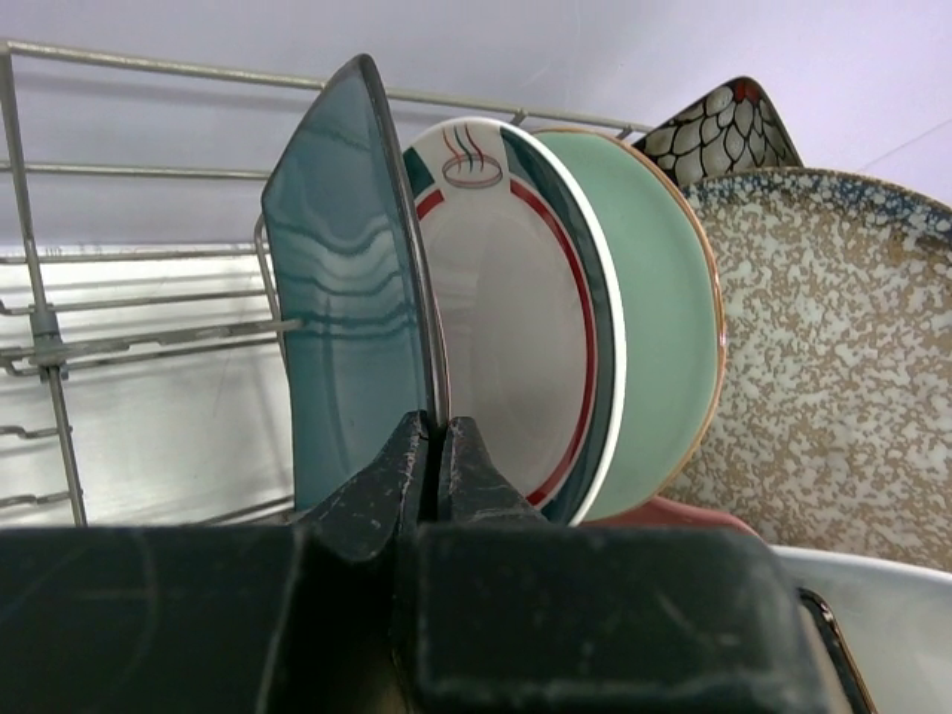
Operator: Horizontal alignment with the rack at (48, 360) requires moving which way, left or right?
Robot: Left
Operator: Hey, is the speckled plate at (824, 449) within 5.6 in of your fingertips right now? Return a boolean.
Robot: False
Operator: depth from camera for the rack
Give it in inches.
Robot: 10.2 in
